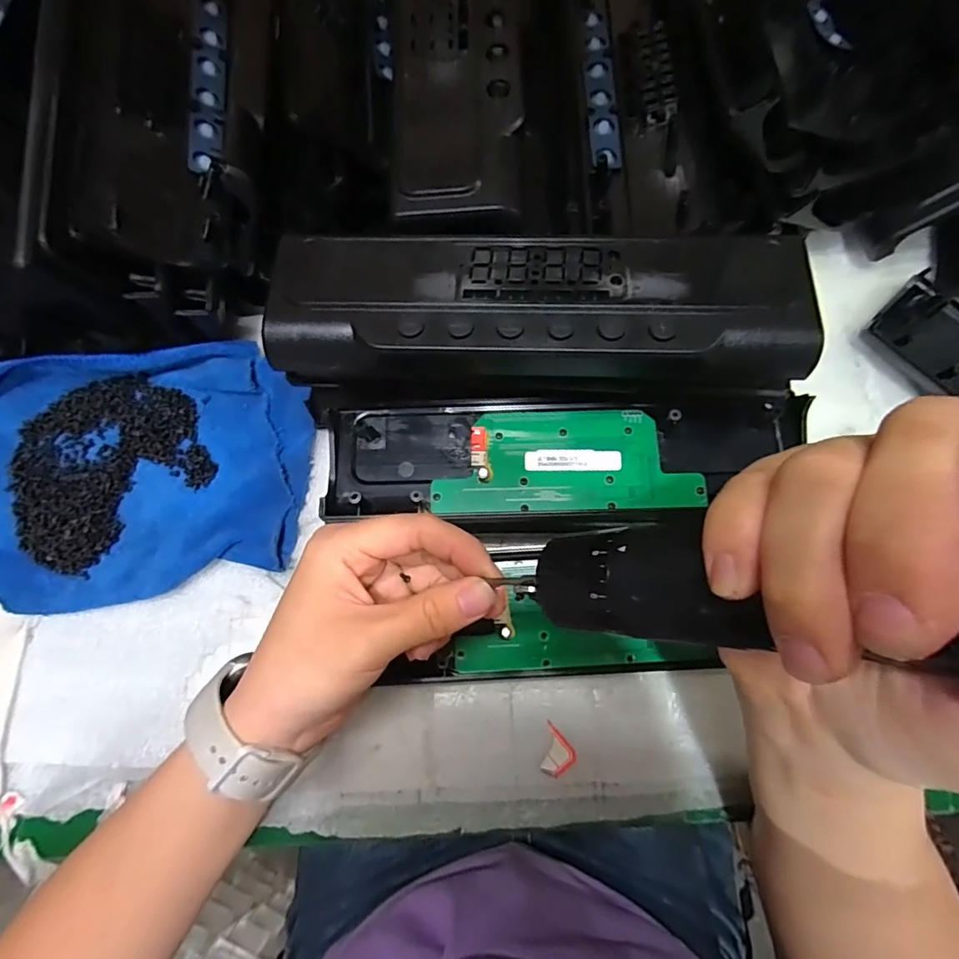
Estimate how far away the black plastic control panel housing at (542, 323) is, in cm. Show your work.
Endpoints: (264, 316), (820, 316)
Actual size ≈ 26.6 cm
Apparent size = 820 − 264 = 556 px
Focal length ≈ 510 px
Depth = focal length × actual size / apparent size = 510 × 26.6 / 556 = 24.4 cm
